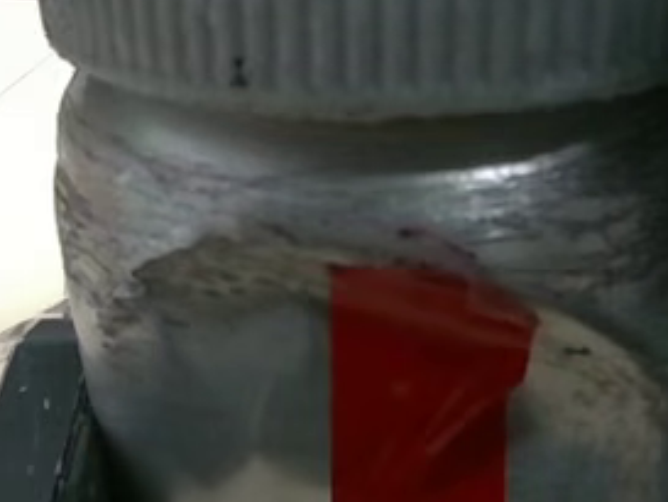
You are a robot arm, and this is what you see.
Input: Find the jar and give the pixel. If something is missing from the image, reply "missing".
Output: (404, 473)
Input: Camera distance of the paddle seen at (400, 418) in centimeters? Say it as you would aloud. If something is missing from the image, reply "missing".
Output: missing
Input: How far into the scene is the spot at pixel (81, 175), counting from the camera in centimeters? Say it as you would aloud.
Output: Six centimetres
